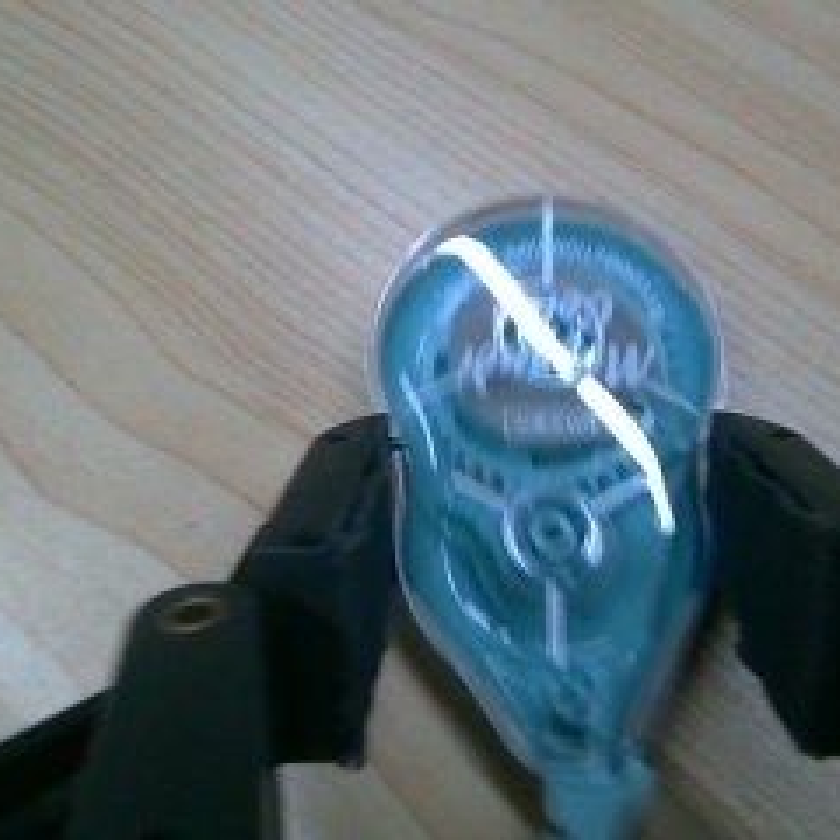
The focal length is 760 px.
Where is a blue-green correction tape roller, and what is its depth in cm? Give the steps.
Pixel: (544, 334)
Edges: (525, 764), (554, 202)
Size in pixels = √((554 − 525)² + (764 − 202)²) = 563 px
Actual size ≈ 7.0 cm
Depth = focal length × actual size / size in pixels = 760 × 7.0 / 563 = 9.4 cm
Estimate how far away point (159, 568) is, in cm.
10.9
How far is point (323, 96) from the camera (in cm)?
14.3
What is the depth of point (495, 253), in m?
0.098
